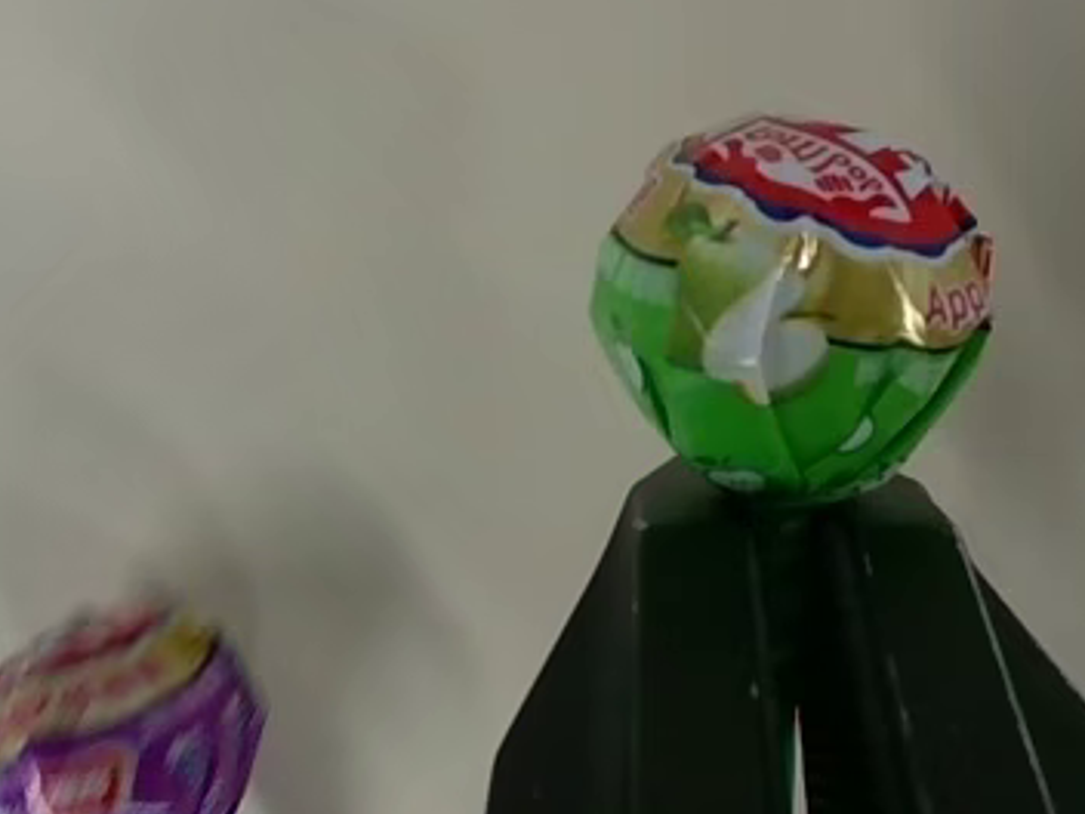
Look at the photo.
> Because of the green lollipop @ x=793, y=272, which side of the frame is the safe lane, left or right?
left
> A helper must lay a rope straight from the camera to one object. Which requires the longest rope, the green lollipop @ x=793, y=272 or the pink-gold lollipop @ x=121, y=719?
the pink-gold lollipop
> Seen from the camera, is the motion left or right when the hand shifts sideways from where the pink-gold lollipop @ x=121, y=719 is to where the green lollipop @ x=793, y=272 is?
right
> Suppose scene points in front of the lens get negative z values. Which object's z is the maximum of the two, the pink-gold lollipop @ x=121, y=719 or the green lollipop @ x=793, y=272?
the green lollipop
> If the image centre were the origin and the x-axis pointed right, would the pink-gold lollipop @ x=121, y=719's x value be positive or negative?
negative
